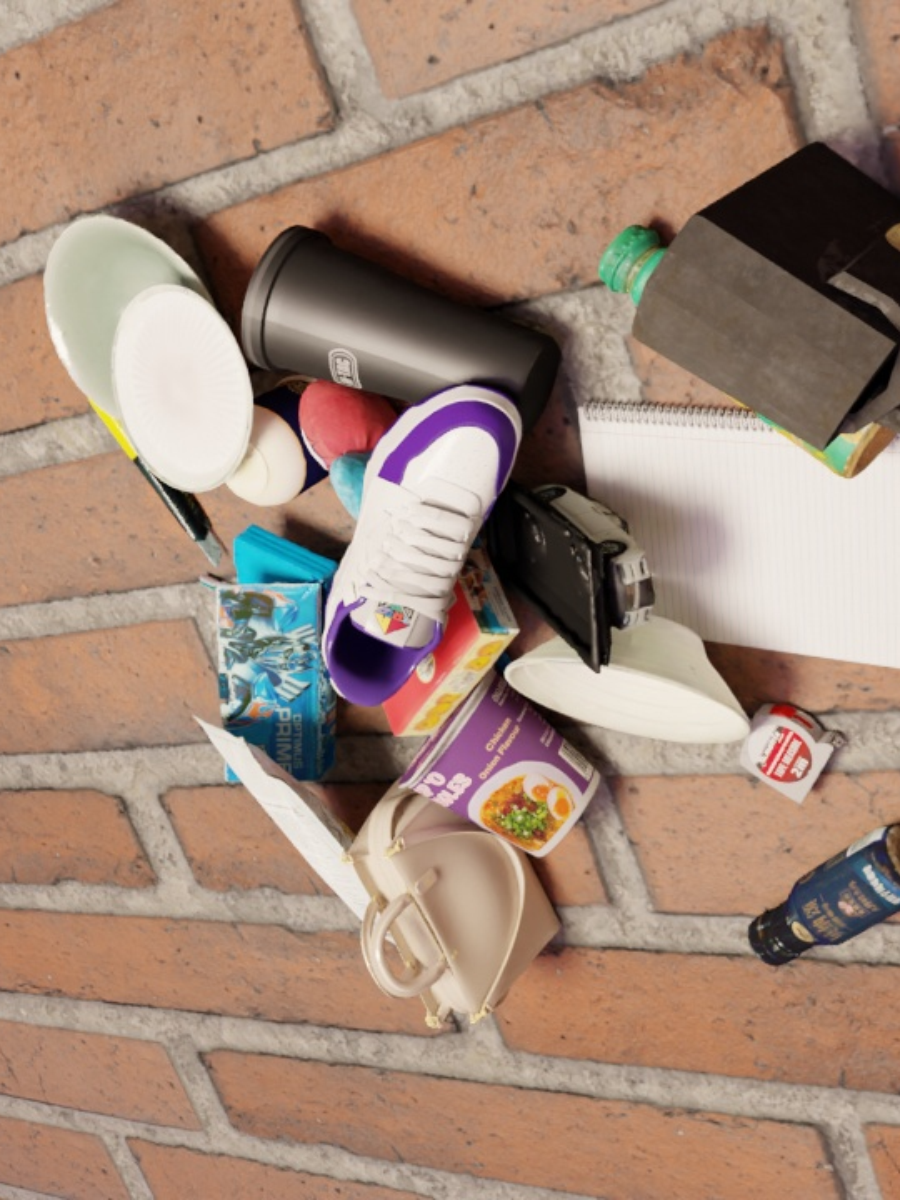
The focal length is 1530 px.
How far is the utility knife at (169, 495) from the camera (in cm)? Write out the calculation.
Edges: (95, 402), (220, 565)
Physical size across the view ~ 17.7 cm
Size in the image = sqrt((220 - 95)**2 + (565 - 402)**2) = 205 px
Depth = focal length * physical size / size in the image = 1530 * 17.7 / 205 = 132.1 cm
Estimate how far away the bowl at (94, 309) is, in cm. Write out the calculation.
Edges: (168, 242), (71, 379)
Physical size across the view ~ 13.2 cm
Size in the image = sqrt((168 - 71)**2 + (379 - 242)**2) = 168 px
Depth = focal length * physical size / size in the image = 1530 * 13.2 / 168 = 120.2 cm
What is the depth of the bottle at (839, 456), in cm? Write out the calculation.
Edges: (611, 242), (870, 464)
Physical size across the view ~ 21.2 cm
Size in the image = sqrt((870 - 611)**2 + (464 - 242)**2) = 341 px
Depth = focal length * physical size / size in the image = 1530 * 21.2 / 341 = 95.1 cm
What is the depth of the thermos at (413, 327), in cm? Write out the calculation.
Edges: (249, 281), (542, 413)
Physical size across the view ~ 22.6 cm
Size in the image = sqrt((542 - 249)**2 + (413 - 281)**2) = 321 px
Depth = focal length * physical size / size in the image = 1530 * 22.6 / 321 = 107.7 cm
